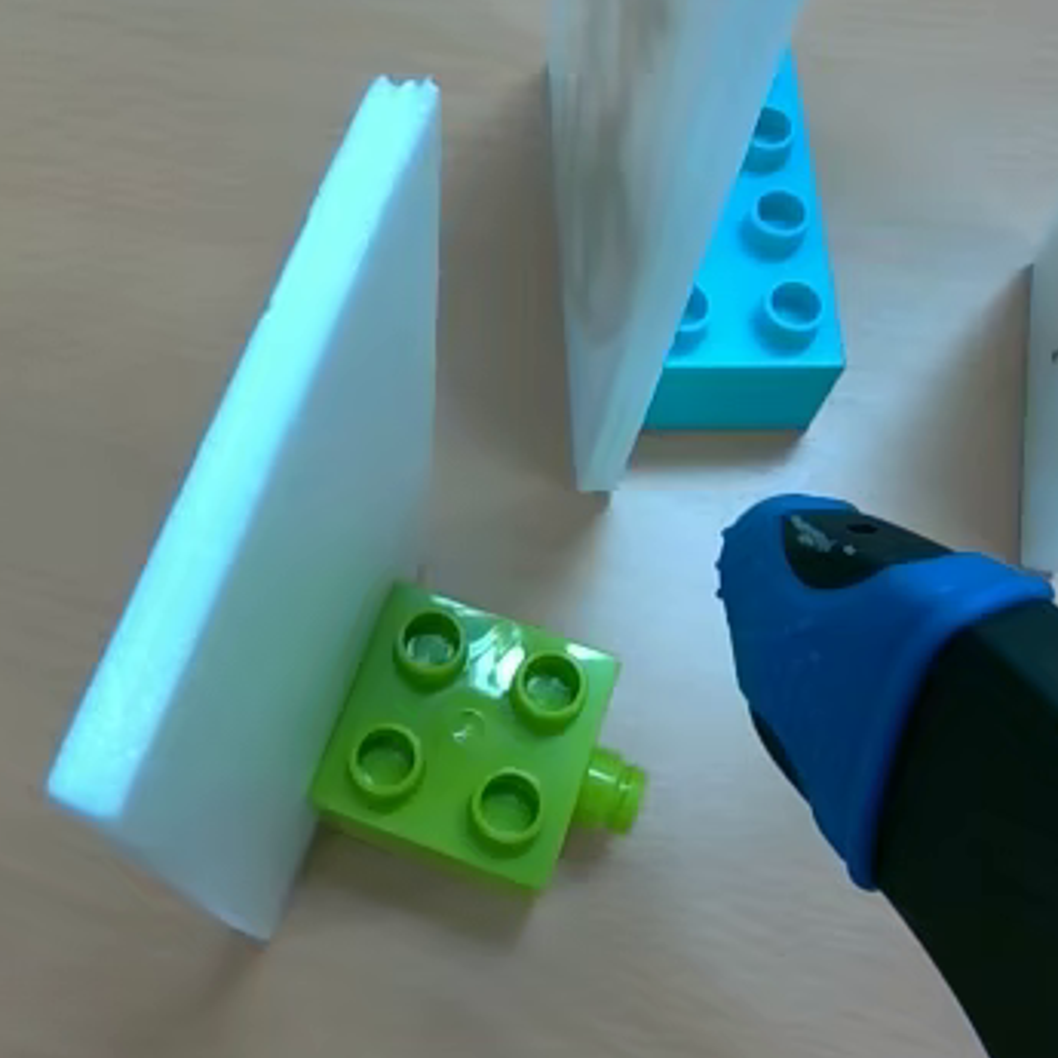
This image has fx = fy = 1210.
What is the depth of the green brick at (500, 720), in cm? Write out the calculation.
Actual size: about 3.2 cm
Endpoints: (453, 865), (531, 626)
Apparent size = sqrt((531 - 453)^2 + (865 - 626)^2) = 251 px
Distance = focal length * actual size / apparent size = 1210 * 3.2 / 251 = 15.4 cm
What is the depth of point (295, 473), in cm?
9.6
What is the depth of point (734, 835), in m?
0.167
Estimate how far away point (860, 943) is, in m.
0.161
